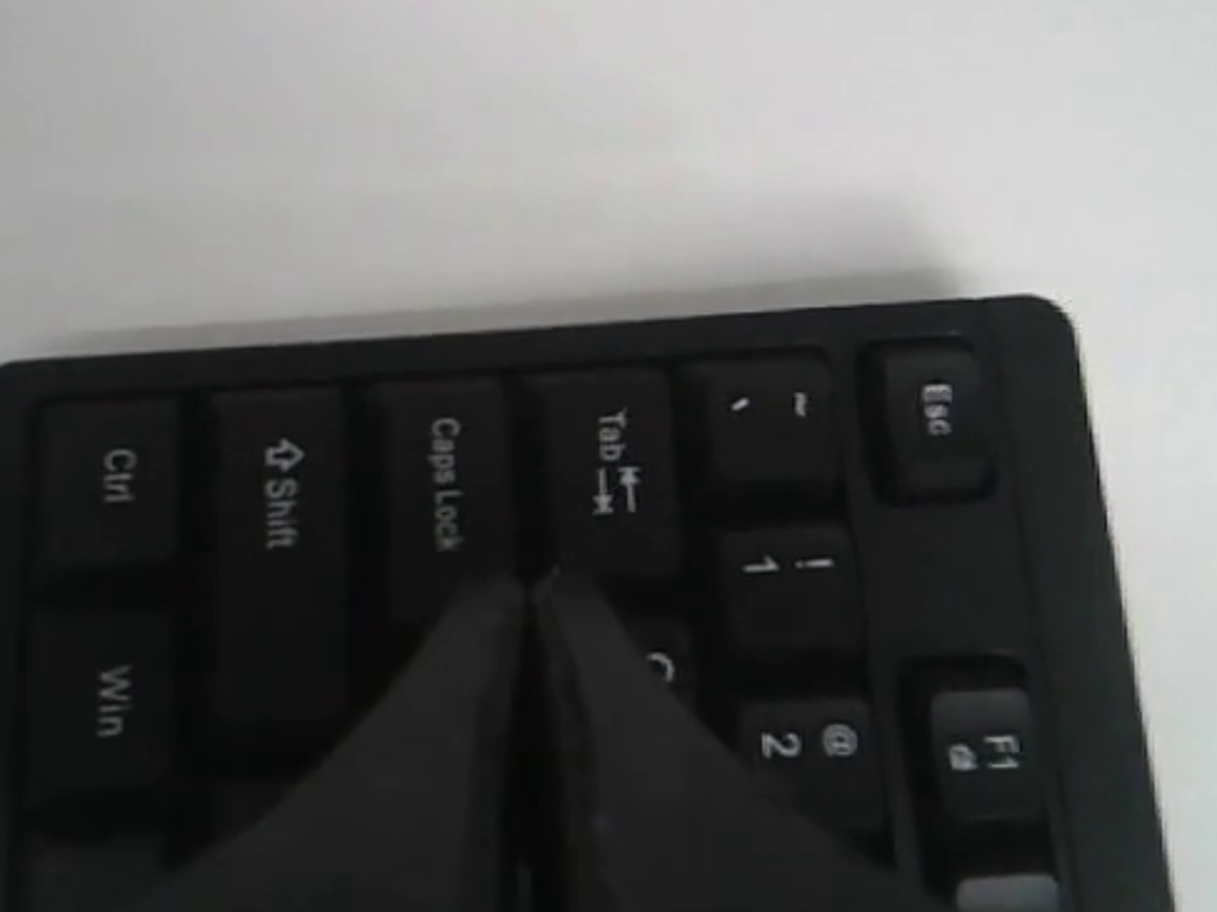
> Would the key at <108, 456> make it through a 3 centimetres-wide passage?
Yep
